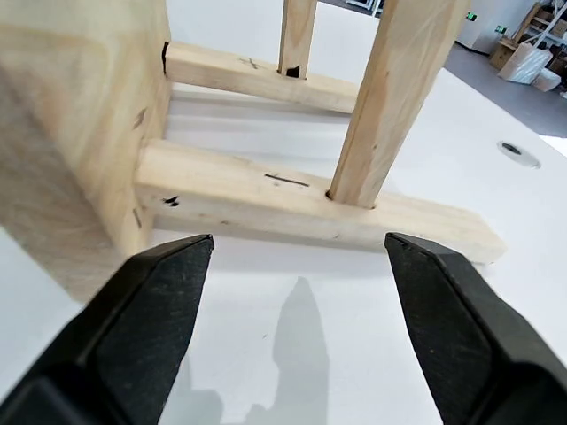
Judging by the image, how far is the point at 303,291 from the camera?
5.63 inches

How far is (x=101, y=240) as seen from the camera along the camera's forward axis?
90mm

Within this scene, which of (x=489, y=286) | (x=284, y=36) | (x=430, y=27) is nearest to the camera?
(x=489, y=286)

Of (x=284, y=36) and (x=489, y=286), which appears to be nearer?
(x=489, y=286)

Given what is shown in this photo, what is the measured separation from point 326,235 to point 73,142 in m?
0.117

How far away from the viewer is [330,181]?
0.160 metres

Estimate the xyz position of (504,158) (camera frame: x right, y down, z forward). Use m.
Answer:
(0.247, -0.080, 0.318)

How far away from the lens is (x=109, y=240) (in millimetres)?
91

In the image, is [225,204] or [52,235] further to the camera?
[225,204]

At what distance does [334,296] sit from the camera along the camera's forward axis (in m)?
0.145

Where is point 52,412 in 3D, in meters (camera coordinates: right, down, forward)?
(-0.041, 0.031, 0.044)

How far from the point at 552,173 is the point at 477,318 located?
39.0 centimetres

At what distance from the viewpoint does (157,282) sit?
0.218 ft

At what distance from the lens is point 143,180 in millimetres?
117

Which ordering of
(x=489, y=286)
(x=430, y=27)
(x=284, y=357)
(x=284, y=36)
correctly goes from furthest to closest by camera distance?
(x=284, y=36)
(x=284, y=357)
(x=430, y=27)
(x=489, y=286)

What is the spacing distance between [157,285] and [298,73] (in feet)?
0.780

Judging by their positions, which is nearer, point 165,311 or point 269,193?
point 165,311

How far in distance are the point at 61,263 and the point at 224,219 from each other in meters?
0.066

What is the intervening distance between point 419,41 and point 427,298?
8.8cm

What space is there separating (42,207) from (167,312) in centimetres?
4.5

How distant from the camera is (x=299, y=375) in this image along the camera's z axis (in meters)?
0.117

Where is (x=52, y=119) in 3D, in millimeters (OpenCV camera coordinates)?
(-56, -24, 62)

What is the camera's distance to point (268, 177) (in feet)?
0.475
